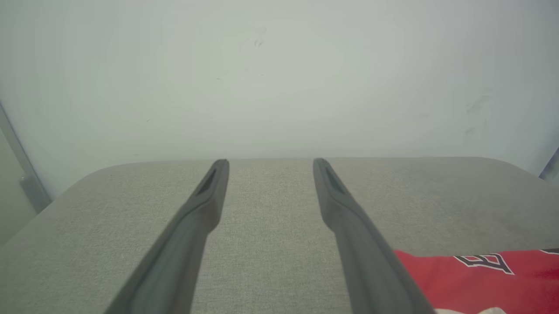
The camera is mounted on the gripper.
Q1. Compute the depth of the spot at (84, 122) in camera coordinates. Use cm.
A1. 61.1 cm

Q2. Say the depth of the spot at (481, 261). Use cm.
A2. 25.9 cm

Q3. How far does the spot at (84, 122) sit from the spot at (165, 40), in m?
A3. 0.350 m

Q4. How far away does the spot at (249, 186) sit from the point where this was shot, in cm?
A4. 41.0 cm

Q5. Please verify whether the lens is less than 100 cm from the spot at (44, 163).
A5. yes

